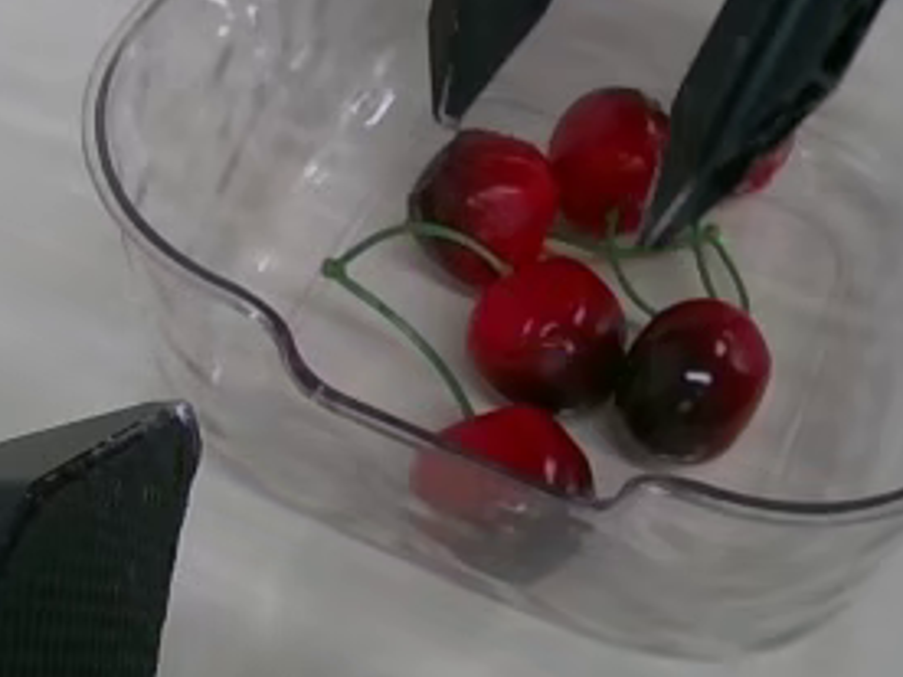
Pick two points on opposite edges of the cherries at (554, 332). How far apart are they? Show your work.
True size ≈ 2.9 cm
Endpoints: (471, 309), (619, 351)
Size in pixels = √((619 - 471)² + (351 - 309)²) = 154 px
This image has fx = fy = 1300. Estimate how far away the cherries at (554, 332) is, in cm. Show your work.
Distance from the camera = focal length × true size / size in pixels = 1300 × 2.9 / 154 = 24.5 cm
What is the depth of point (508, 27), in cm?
25.0
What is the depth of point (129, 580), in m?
0.086
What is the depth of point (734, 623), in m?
0.236
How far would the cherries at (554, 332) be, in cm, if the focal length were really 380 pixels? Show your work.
Distance from the camera = focal length × true size / size in pixels = 380 × 2.9 / 154 = 7.2 cm
